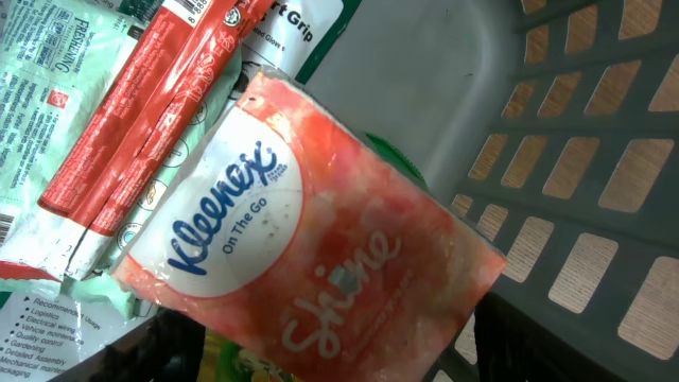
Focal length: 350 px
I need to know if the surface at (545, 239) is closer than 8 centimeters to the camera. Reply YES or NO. NO
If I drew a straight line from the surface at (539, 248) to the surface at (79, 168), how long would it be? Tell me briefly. As the crow flies, the surface at (539, 248) to the surface at (79, 168) is 16.8 centimeters.
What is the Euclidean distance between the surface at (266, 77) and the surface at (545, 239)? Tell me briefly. The real-world distance between the surface at (266, 77) and the surface at (545, 239) is approximately 11.6 centimeters.
